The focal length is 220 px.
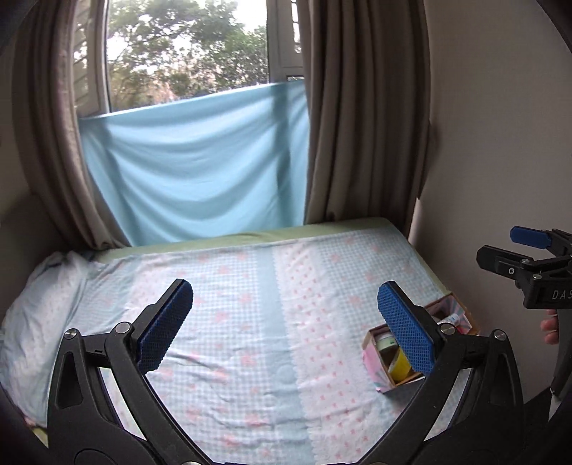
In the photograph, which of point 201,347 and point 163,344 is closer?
point 163,344

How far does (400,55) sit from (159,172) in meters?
1.25

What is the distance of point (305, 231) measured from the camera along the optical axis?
96.5cm

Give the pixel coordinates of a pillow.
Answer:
(32, 322)

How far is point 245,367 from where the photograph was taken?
19.46 inches

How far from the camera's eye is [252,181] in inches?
42.91

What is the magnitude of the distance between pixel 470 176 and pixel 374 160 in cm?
45.0

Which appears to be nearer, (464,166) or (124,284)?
(464,166)

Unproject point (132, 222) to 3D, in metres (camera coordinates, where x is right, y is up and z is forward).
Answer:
(-0.912, -0.019, 1.079)

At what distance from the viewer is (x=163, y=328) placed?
0.245ft

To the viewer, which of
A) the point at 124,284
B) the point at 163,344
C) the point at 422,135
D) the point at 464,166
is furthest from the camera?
the point at 422,135

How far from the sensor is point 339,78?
2.251ft

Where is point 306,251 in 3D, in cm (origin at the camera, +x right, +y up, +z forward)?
(7.8, -12.8, 86.2)

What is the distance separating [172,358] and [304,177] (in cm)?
97.8

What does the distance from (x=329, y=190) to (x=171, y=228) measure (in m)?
0.89

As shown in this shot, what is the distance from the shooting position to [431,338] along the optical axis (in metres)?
0.06

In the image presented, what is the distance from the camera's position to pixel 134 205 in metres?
1.03

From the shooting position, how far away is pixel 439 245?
2.802 feet
